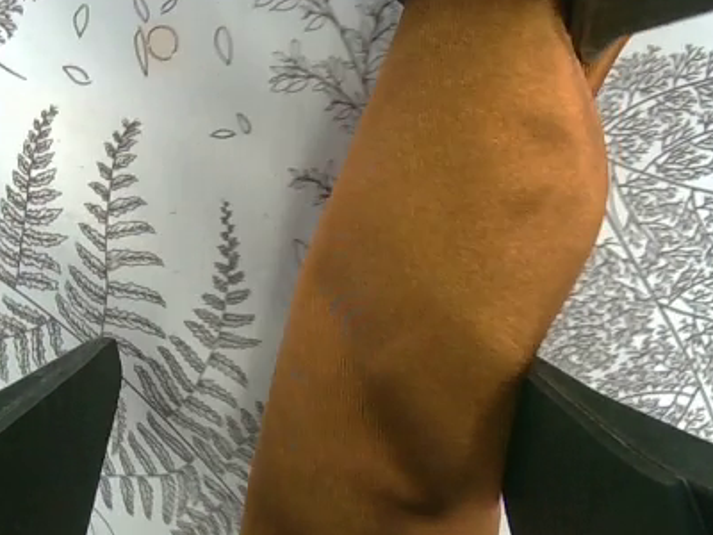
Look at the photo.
> Which object, the roll at 430,332 or the spot at pixel 205,432, has more distance to the camera?
spot at pixel 205,432
> what is distance between the spot at pixel 710,452 and the roll at 430,332
(Unit: centimeters)
4.4
> distance the spot at pixel 68,245 and the spot at pixel 414,373
(Unit: centimeters)
9.4
> What is the depth value of the spot at pixel 651,455 (centimeters)?
8.8
